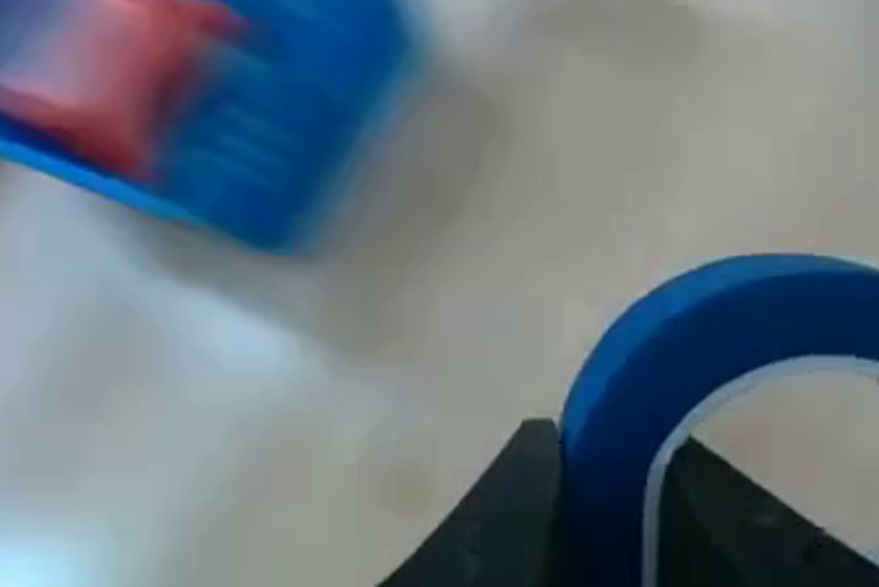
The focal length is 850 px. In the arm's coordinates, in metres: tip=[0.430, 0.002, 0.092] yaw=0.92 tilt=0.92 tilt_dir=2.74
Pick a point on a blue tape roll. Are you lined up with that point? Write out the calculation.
Blue tape roll: pixel (762, 316)
Spot straight below the gripper: (607, 462)
Offset right in the image ≈ 0.022 m
Offset up in the image ≈ 0.009 m
Image right, in the arm's axes = (cos(yaw), sin(yaw)) = (cos(0.92), sin(0.92)) = (0.606, 0.796)
Image up, in the arm's axes = (-sin(yaw), cos(yaw)) = (-0.796, 0.606)
Move = offset right * image right + offset up * image up = 0.022 * (0.606, 0.796) + 0.009 * (-0.796, 0.606) = (0.006, 0.023) m
Target = tip + move = (0.430, 0.002) + (0.006, 0.023) = (0.436, 0.025) m
Length of the move = sqrt(0.006^2 + 0.023^2) = 0.024 m
Lined up (within 0.02 m)? 0.024 >= 0.02, so no
